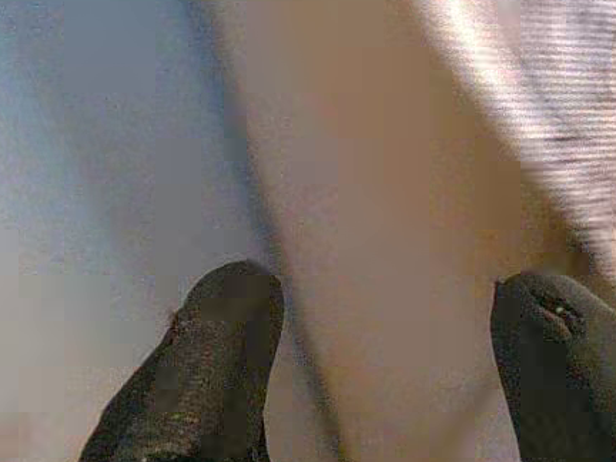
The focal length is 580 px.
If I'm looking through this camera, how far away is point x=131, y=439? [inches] 2.5in
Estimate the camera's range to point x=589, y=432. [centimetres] 6.5cm
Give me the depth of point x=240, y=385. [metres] 0.071m
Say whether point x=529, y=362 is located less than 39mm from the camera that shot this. No
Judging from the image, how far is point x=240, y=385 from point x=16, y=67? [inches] 8.4in
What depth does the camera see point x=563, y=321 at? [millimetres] 78mm
